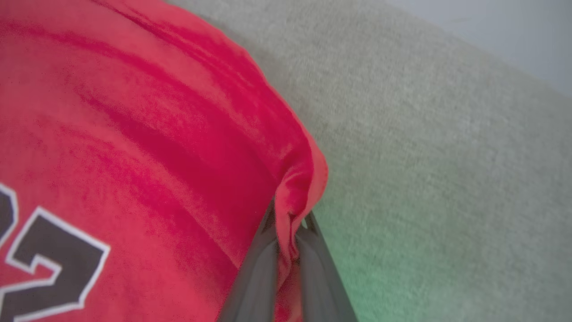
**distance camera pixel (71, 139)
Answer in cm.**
The depth is 10cm.

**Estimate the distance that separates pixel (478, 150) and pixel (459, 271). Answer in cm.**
Somewhere around 6cm.

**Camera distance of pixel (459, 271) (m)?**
Depth: 0.10m.

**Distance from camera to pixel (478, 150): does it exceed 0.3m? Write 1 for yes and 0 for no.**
0

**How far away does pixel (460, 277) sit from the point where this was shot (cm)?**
Its depth is about 10cm.

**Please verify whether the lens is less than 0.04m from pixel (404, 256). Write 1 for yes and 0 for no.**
0

